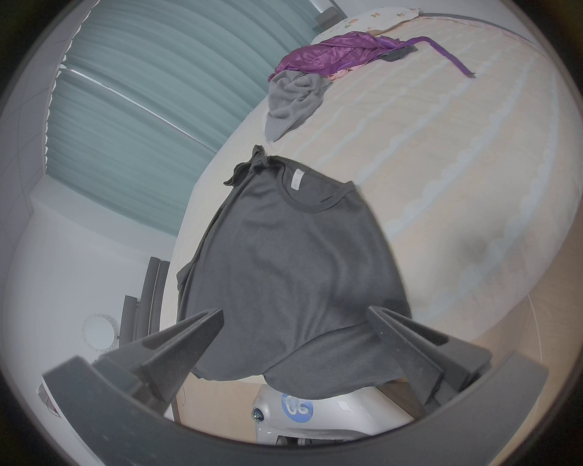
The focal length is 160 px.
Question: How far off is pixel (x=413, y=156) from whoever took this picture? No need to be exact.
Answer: 0.14 meters

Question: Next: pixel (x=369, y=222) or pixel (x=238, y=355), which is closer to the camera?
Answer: Pixel (x=369, y=222)

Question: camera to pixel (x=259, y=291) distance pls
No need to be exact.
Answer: 0.21 meters

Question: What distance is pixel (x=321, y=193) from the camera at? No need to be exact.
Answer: 0.21 meters

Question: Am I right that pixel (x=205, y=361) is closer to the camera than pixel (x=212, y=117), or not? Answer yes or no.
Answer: Yes

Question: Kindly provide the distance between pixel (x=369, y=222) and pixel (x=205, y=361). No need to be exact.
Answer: 0.40 meters

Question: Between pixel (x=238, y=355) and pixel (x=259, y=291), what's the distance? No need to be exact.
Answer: 0.11 meters

